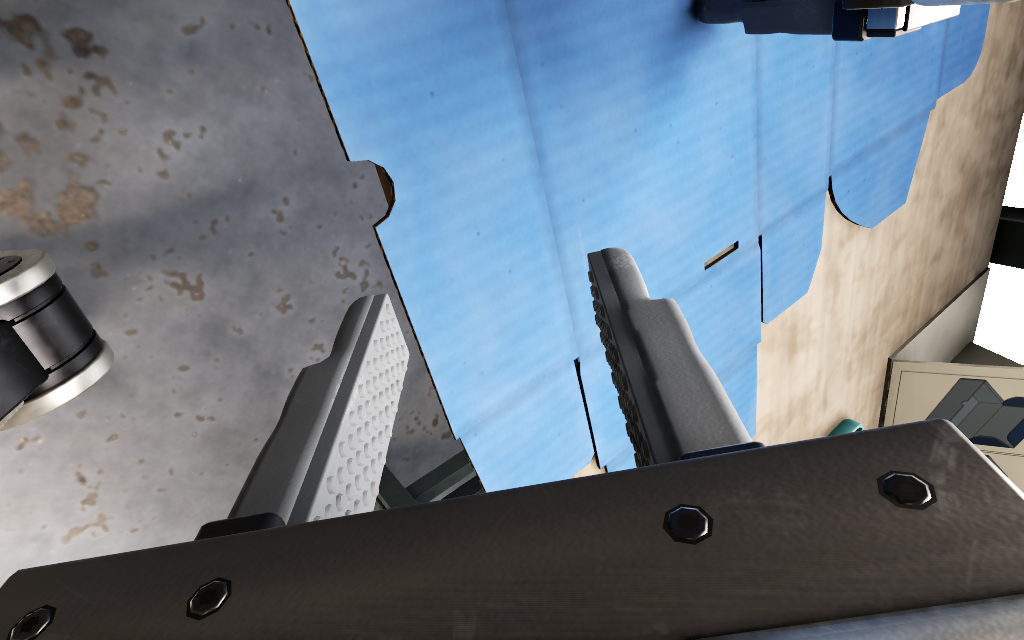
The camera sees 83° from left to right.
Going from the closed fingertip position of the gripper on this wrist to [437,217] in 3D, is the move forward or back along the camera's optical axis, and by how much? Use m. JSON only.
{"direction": "forward", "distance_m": 0.047}

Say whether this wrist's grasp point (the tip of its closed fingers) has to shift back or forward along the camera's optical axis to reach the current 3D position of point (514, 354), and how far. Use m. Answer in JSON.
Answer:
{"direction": "forward", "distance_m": 0.087}

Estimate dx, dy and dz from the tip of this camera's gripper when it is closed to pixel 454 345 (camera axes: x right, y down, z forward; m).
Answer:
(-0.017, 0.013, 0.068)

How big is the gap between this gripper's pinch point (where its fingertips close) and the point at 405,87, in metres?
0.078

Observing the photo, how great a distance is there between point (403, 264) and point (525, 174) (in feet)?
0.188

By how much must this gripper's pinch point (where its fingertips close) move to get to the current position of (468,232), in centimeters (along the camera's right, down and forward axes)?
(-1.1, -2.8, 5.6)

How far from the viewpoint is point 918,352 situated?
528mm

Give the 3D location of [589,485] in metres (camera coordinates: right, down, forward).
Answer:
(0.009, 0.018, 0.064)

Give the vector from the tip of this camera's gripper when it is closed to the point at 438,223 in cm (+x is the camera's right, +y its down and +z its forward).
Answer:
(-2.1, -2.9, 4.8)

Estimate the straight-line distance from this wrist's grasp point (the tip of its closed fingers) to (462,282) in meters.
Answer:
0.064

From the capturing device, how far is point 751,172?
0.297m

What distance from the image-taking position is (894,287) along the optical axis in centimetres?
45.8

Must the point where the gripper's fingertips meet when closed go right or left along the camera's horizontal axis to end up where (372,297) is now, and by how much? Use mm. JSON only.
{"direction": "left", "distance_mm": 31}

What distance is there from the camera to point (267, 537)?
0.221ft

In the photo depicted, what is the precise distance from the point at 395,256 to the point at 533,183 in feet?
0.200

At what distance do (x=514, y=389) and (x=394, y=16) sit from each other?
0.475 feet

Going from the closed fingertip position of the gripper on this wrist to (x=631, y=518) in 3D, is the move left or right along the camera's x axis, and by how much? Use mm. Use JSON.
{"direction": "right", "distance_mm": 17}

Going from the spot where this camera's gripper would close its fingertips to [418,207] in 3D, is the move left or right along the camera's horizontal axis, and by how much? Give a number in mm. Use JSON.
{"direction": "left", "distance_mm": 26}

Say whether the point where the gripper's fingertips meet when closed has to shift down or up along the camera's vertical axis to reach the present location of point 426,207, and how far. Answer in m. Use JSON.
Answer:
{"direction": "up", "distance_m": 0.034}

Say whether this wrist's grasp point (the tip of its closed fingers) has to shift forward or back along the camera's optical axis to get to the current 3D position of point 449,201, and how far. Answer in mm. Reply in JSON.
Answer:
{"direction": "forward", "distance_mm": 48}
